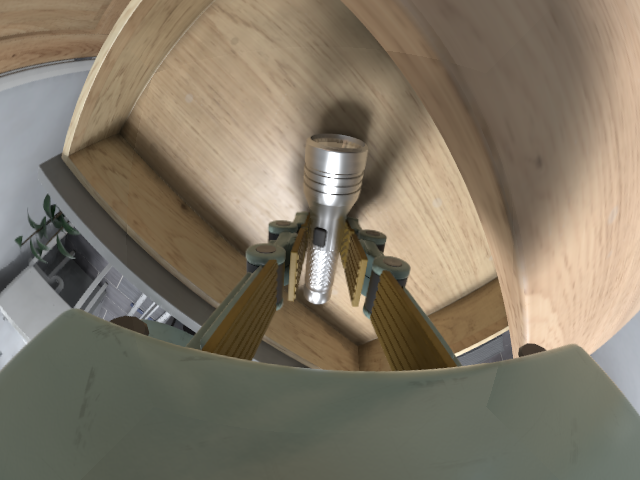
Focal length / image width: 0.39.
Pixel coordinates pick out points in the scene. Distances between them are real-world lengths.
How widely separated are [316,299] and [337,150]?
152 mm

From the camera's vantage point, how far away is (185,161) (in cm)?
20.9

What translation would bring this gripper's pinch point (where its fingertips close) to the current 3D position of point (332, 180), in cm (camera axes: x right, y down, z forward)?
(0.4, -4.0, -4.1)

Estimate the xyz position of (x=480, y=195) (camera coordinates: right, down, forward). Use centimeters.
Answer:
(6.7, -1.9, 8.7)

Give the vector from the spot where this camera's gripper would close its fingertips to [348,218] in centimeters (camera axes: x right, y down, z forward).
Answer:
(2.0, -1.9, 0.8)

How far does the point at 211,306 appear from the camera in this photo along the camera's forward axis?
211 mm

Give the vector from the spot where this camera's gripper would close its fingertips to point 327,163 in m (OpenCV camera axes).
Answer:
(0.000, -0.049, -0.048)

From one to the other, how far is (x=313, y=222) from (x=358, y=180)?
0.165ft

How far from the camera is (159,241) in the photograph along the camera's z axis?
186mm

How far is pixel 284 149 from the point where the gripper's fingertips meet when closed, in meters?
0.086

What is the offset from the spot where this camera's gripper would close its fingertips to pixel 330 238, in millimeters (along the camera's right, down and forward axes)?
(4, -2, -3)

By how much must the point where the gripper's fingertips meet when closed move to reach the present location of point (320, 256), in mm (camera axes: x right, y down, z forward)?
(-4, 14, 9)

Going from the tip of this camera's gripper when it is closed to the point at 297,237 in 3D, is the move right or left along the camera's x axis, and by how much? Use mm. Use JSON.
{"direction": "left", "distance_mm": 18}

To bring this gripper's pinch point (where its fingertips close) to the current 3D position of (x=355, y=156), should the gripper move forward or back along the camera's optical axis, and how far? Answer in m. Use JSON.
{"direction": "back", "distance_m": 0.049}

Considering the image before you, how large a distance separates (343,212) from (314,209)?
22 millimetres

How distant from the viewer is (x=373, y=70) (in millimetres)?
160

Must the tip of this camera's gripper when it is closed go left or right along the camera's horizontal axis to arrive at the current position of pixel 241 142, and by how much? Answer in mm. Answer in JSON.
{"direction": "left", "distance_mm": 74}

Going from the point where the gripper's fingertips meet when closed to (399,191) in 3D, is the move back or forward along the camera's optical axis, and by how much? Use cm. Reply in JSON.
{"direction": "forward", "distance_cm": 1.9}

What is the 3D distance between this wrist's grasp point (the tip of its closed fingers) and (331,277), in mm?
47

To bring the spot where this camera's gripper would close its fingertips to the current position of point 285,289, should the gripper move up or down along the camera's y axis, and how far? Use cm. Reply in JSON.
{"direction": "down", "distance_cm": 6.1}
